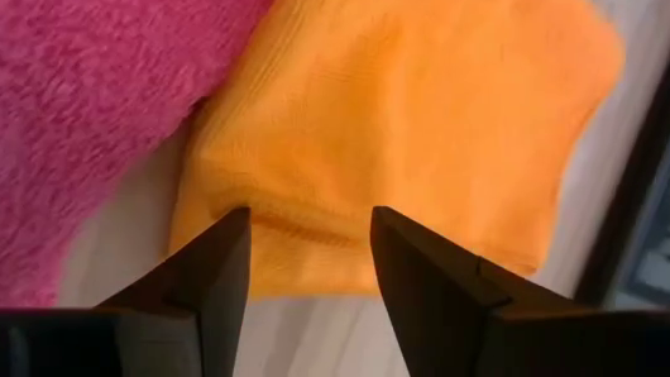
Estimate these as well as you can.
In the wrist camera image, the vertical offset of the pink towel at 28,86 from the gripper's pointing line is 0.038 m up.
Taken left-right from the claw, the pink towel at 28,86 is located 0.063 m to the left.
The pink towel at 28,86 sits 0.086 m from the camera.
